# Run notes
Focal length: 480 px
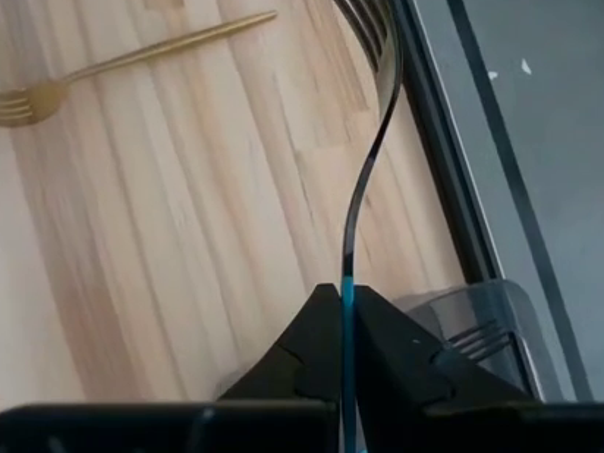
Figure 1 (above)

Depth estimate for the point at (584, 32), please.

179.8 centimetres

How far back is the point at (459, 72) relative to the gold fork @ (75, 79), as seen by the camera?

124.7 centimetres

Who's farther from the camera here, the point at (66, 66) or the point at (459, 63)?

the point at (459, 63)

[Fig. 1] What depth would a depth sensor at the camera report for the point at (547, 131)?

164.2 centimetres

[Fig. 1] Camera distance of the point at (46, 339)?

25.5 centimetres

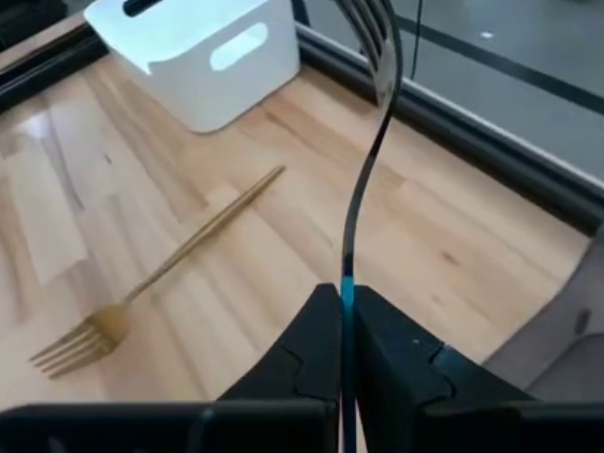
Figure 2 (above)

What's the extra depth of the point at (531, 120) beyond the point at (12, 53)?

81.3 centimetres

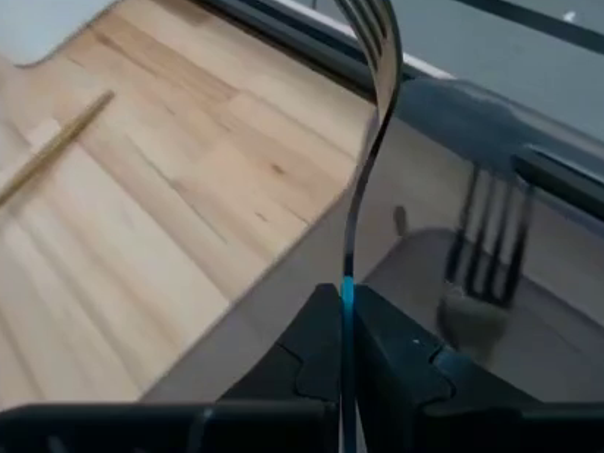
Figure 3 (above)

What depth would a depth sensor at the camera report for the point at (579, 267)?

19.2 centimetres

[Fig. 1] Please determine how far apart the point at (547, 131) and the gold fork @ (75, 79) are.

170.5 centimetres

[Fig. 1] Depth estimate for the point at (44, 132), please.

27.0 centimetres

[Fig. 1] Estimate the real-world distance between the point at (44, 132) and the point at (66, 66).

4.3 centimetres

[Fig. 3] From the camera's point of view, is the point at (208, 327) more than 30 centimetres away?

no

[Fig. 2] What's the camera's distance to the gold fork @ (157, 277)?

33.1 centimetres

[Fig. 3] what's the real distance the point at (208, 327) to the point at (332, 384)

16.8 centimetres

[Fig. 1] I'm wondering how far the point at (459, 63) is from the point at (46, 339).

154.8 centimetres

